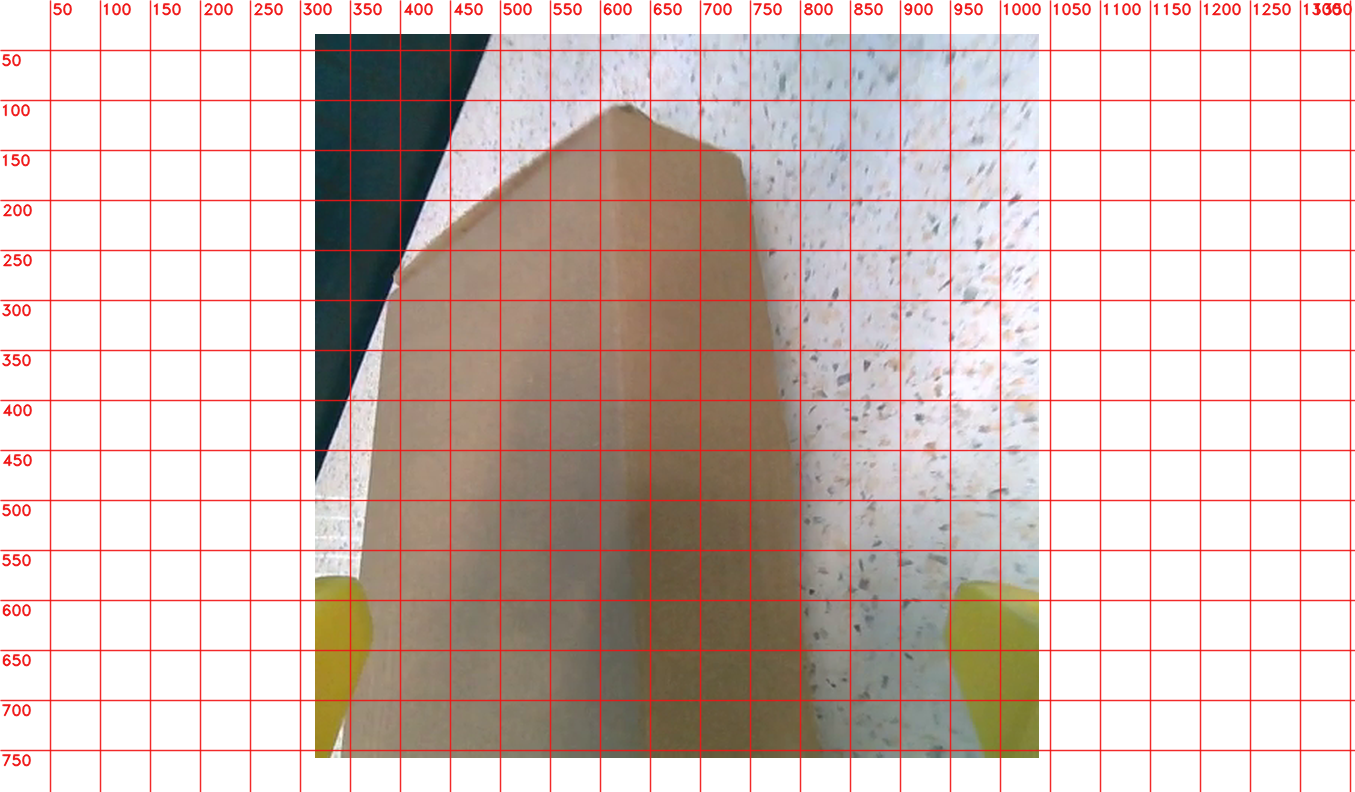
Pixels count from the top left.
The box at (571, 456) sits 0.074 meters from the gripper's fingertips.
